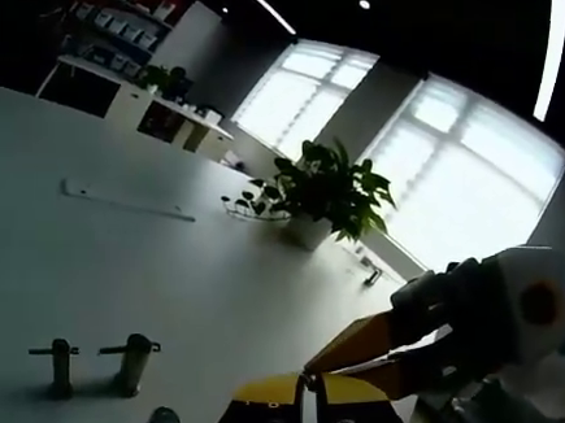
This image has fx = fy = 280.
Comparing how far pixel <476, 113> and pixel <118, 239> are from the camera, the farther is pixel <476, 113>.
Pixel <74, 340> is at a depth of 0.178 m.
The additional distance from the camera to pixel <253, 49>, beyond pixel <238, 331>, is 4.232 m.
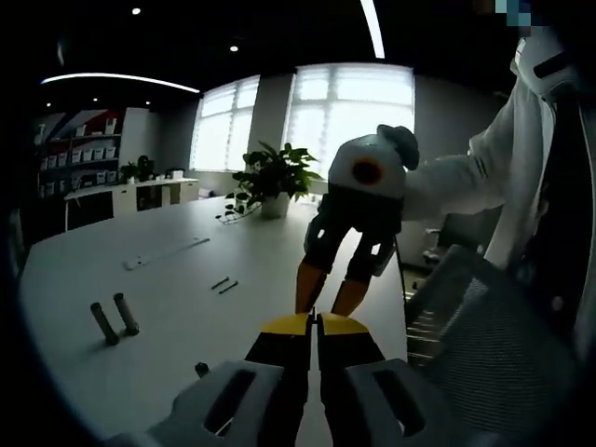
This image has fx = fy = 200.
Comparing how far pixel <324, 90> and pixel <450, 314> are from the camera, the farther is pixel <324, 90>.
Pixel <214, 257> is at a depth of 0.465 m.
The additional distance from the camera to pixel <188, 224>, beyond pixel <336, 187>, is 0.481 m.
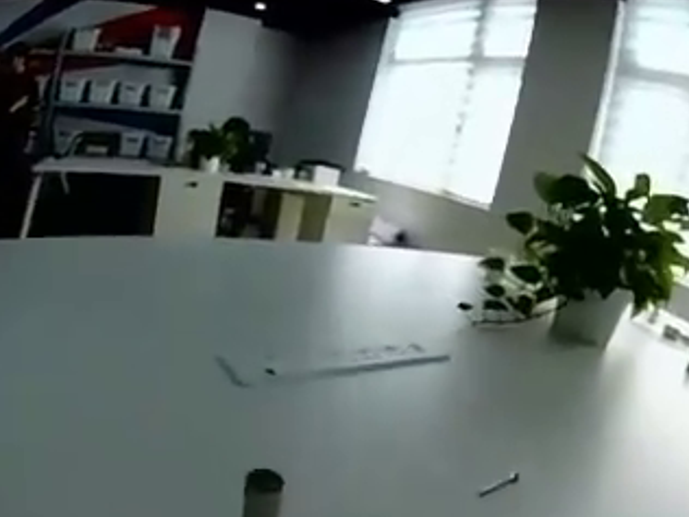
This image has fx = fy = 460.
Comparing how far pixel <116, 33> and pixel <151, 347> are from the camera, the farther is pixel <116, 33>.
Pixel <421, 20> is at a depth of 3.966 m.
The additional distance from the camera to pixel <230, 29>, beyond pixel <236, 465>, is 4.717 m.
